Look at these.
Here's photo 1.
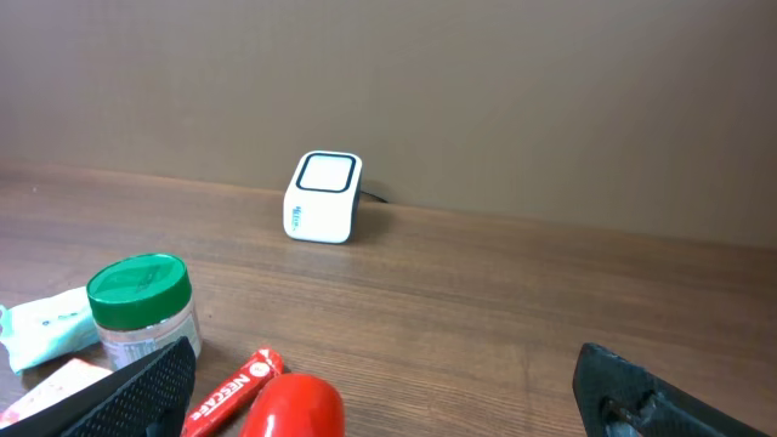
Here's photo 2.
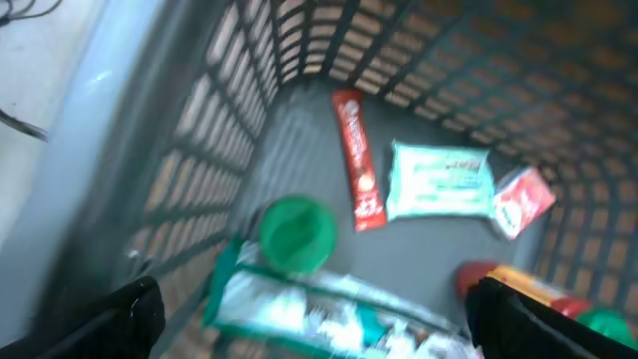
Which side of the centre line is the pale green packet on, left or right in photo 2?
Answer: Right.
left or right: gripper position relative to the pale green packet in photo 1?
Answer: Right.
